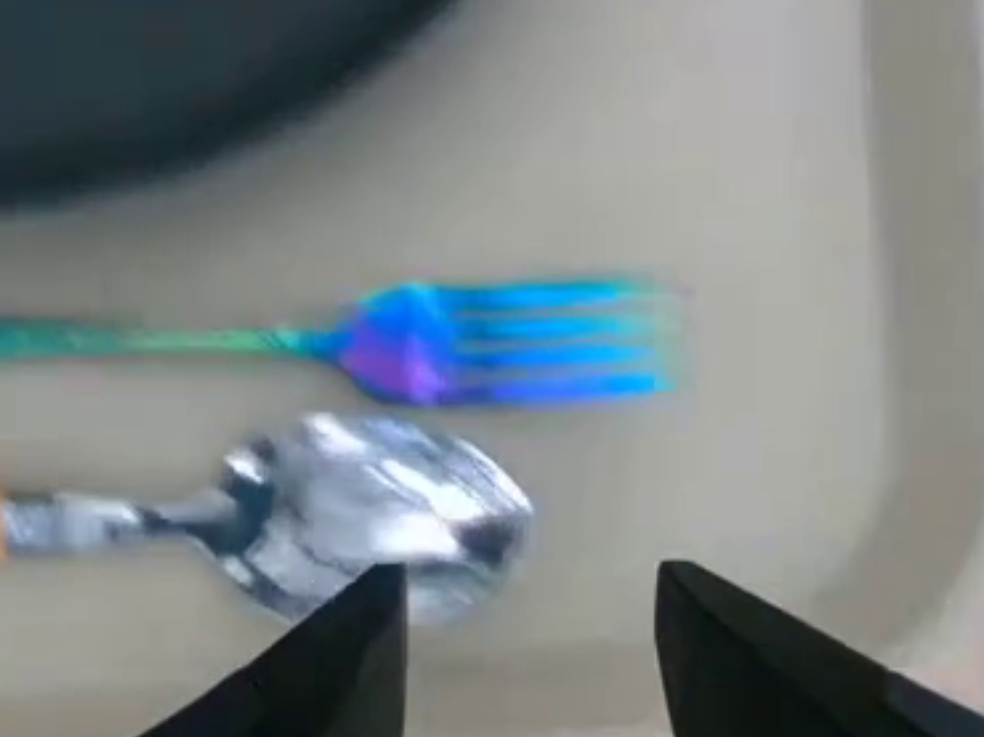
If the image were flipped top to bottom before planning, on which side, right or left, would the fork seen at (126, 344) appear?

left

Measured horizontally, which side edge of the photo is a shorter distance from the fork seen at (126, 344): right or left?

left

